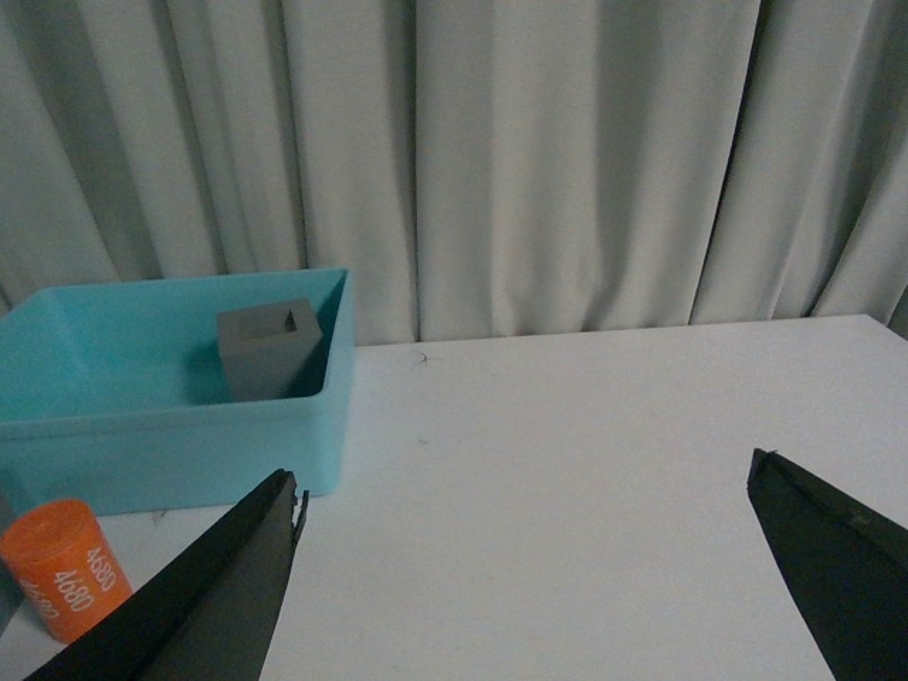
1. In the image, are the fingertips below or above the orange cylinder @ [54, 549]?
above
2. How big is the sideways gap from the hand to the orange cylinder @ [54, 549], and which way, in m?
0.232 meters to the left
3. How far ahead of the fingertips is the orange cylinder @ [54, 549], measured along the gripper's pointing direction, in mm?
~138 millimeters
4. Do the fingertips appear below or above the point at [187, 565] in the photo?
above
